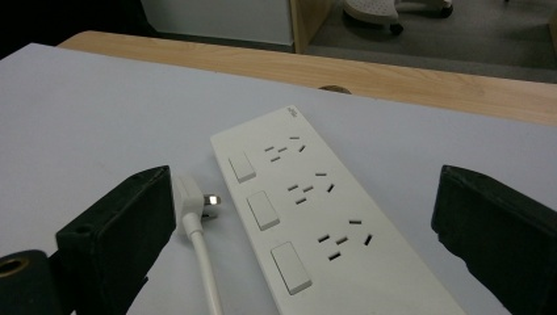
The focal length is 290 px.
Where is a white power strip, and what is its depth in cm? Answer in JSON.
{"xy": [343, 267], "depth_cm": 16.4}
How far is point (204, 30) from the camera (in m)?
1.592
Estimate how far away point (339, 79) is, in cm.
36.1
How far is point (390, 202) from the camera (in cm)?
21.5
